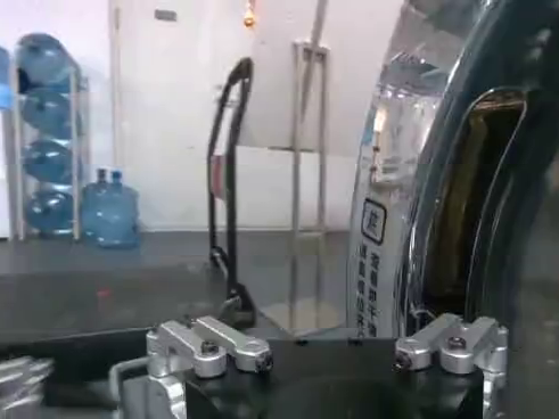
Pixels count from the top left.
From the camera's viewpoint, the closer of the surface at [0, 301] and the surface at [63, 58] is the surface at [0, 301].
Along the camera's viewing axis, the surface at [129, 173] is 9.8 ft out.
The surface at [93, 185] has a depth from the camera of 8.6 ft.
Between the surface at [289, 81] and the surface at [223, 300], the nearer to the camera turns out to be the surface at [223, 300].
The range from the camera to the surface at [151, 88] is 9.7 ft.
